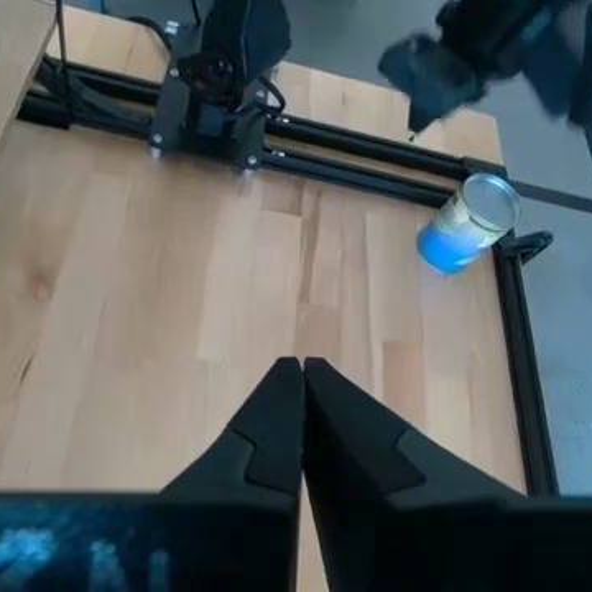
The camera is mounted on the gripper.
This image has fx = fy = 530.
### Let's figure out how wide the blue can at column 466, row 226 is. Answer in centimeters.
6.3cm.

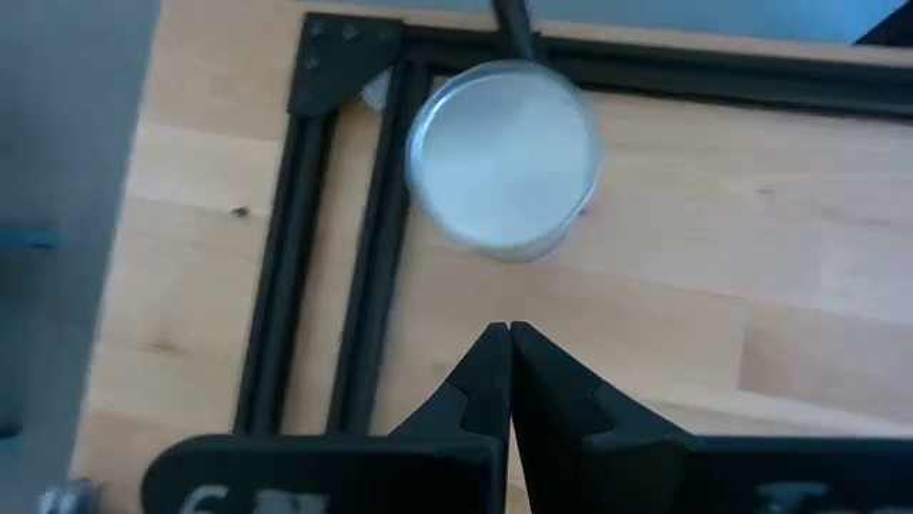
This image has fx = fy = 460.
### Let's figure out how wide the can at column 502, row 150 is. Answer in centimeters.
7.1cm.

